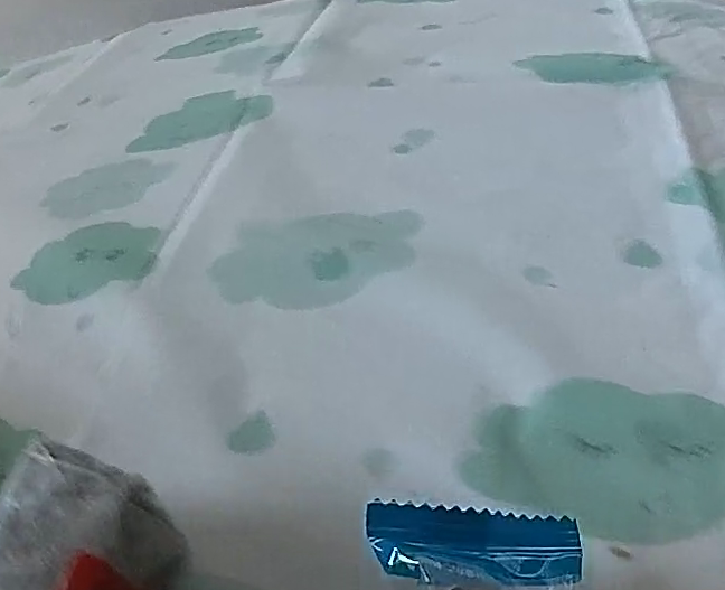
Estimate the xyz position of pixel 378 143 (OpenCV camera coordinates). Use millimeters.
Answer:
(5, -58, 262)

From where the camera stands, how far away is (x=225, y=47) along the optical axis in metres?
0.386

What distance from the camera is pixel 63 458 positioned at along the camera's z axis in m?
0.137

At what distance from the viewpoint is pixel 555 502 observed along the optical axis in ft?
0.449

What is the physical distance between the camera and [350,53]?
0.341 metres

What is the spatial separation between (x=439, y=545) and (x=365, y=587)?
0.024 m

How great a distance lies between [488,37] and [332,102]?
0.316 feet

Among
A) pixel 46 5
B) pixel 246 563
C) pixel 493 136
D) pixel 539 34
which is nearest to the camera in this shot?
pixel 246 563

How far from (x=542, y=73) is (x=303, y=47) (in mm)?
133

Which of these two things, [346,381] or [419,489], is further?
[346,381]

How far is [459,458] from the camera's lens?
150 millimetres

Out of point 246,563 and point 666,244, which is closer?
point 246,563

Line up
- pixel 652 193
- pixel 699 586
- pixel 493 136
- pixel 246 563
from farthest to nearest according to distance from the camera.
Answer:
pixel 493 136, pixel 652 193, pixel 246 563, pixel 699 586

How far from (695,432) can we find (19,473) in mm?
153

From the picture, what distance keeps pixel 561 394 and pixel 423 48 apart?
229 millimetres

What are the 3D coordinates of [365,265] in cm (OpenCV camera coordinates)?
(0.1, -0.9, 20.7)

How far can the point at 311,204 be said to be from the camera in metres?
0.237

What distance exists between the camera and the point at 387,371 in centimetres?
17.3

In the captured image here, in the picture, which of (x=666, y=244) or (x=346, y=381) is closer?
(x=346, y=381)

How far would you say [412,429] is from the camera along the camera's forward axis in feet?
0.519

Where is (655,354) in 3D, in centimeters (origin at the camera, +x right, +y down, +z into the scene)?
(7.4, 1.3, 16.3)

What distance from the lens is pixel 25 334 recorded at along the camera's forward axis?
217mm

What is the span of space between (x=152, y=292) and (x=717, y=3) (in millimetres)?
368
